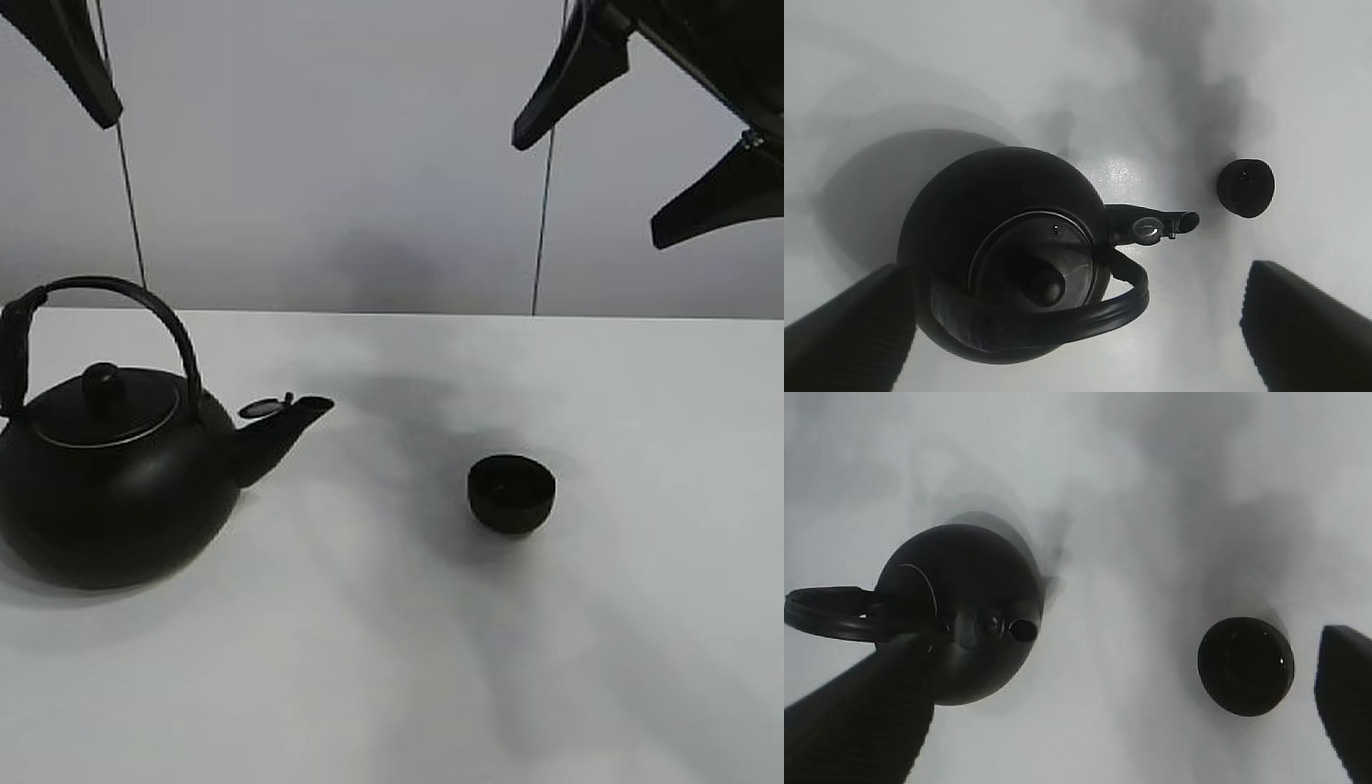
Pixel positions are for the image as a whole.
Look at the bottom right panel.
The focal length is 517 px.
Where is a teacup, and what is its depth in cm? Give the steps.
Position in the image: (1247, 665)
Endpoints: (1246, 617), (1246, 716)
Span in pixels = 716 − 617 = 99 px
Real span ≈ 5.1 cm
Depth = focal length × real span / span in pixels = 517 × 5.1 / 99 = 26.6 cm
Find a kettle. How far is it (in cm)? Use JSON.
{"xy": [962, 607], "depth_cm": 31.8}
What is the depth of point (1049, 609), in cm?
38.6
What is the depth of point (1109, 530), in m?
0.36
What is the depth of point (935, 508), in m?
0.46
